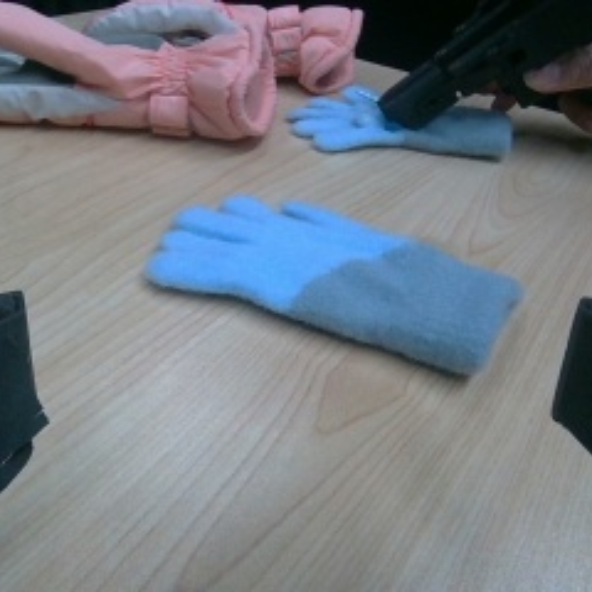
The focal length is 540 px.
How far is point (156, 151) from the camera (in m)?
0.301
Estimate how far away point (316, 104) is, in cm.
36.1
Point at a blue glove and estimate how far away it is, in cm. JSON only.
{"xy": [353, 279], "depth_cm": 19.5}
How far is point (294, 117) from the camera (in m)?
0.348
